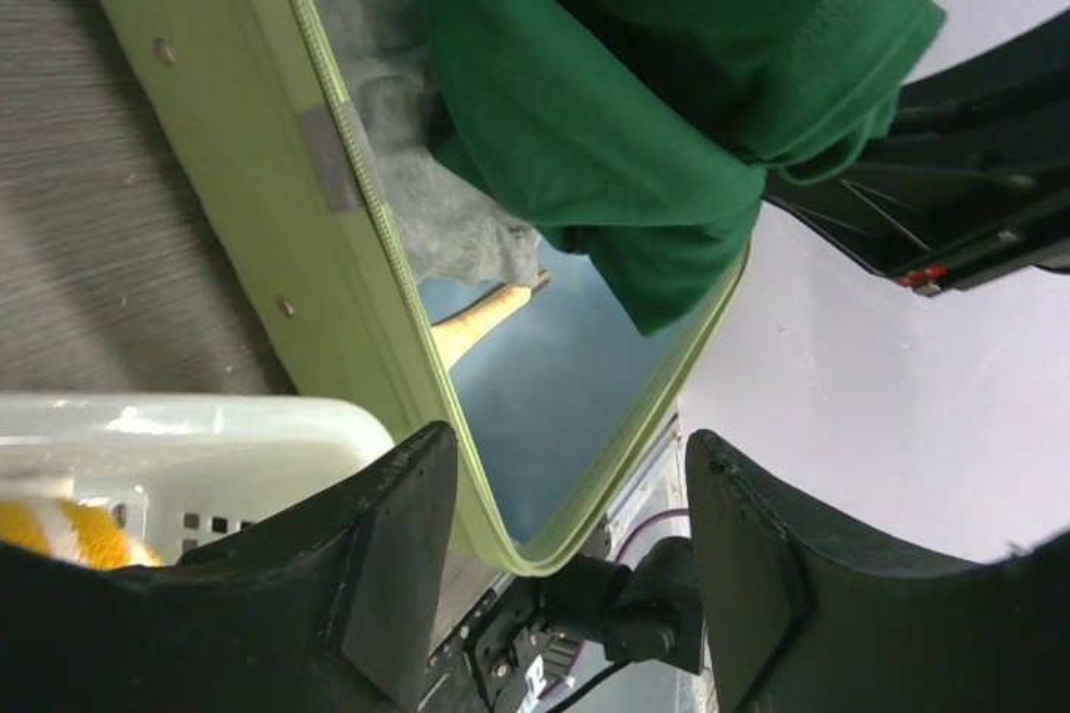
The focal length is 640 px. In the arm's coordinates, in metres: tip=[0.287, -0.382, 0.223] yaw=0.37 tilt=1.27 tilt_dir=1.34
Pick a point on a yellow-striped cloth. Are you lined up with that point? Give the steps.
Yellow-striped cloth: pixel (69, 531)
Where the gripper would land, going straight down: (289, 423)
Gap right in the picture ≈ -0.049 m
Gap up in the picture ≈ -0.026 m
Picture right, in the arm's axes = (cos(yaw), sin(yaw)) = (cos(0.37), sin(0.37)) = (0.932, 0.362)
Picture up, in the arm's axes = (-sin(yaw), cos(yaw)) = (-0.362, 0.932)
Move = gap right × picture right + gap up × picture up = -0.049 × (0.932, 0.362) + (-0.026) × (-0.362, 0.932) = (-0.036, -0.042) m
New position = tip + move = (0.287, -0.382) + (-0.036, -0.042) = (0.251, -0.424) m
Length of the move = √((-0.036)² + (-0.042)²) = 0.055 m
Lined up (within 0.02 m)? 0.055 ≥ 0.02, so no
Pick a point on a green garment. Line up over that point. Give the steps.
Green garment: pixel (629, 104)
Where the gripper would land, going straight down: (289, 423)
Gap right in the picture ≈ 0.040 m
Gap up in the picture ≈ 0.094 m
Picture right, in the arm's axes = (cos(yaw), sin(yaw)) = (cos(0.37), sin(0.37)) = (0.932, 0.362)
Picture up, in the arm's axes = (-sin(yaw), cos(yaw)) = (-0.362, 0.932)
Move = gap right × picture right + gap up × picture up = 0.040 × (0.932, 0.362) + 0.094 × (-0.362, 0.932) = (0.003, 0.102) m
New position = tip + move = (0.287, -0.382) + (0.003, 0.102) = (0.290, -0.280) m
Length of the move = √(0.003² + 0.102²) = 0.102 m
Lined up before the move (within 0.02 m)? 0.102 ≥ 0.02, so no
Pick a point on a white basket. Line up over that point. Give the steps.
White basket: pixel (78, 441)
Where the gripper would land, going straight down: (289, 423)
Gap right in the picture ≈ -0.056 m
Gap up in the picture ≈ -0.002 m
Picture right, in the arm's axes = (cos(yaw), sin(yaw)) = (cos(0.37), sin(0.37)) = (0.932, 0.362)
Picture up, in the arm's axes = (-sin(yaw), cos(yaw)) = (-0.362, 0.932)
Move = gap right × picture right + gap up × picture up = -0.056 × (0.932, 0.362) + (-0.002) × (-0.362, 0.932) = (-0.051, -0.022) m
New position = tip + move = (0.287, -0.382) + (-0.051, -0.022) = (0.236, -0.404) m
Length of the move = √((-0.051)² + (-0.022)²) = 0.056 m
Lined up before the move (within 0.02 m)? 0.056 ≥ 0.02, so no
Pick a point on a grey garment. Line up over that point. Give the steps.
Grey garment: pixel (467, 241)
Where the gripper would land, going straight down: (289, 423)
Gap right in the picture ≈ 0.142 m
Gap up in the picture ≈ 0.087 m
Picture right, in the arm's axes = (cos(yaw), sin(yaw)) = (cos(0.37), sin(0.37)) = (0.932, 0.362)
Picture up, in the arm's axes = (-sin(yaw), cos(yaw)) = (-0.362, 0.932)
Move = gap right × picture right + gap up × picture up = 0.142 × (0.932, 0.362) + 0.087 × (-0.362, 0.932) = (0.101, 0.132) m
New position = tip + move = (0.287, -0.382) + (0.101, 0.132) = (0.388, -0.250) m
Length of the move = √(0.101² + 0.132²) = 0.166 m
Lined up before the move (within 0.02 m)? 0.166 ≥ 0.02, so no
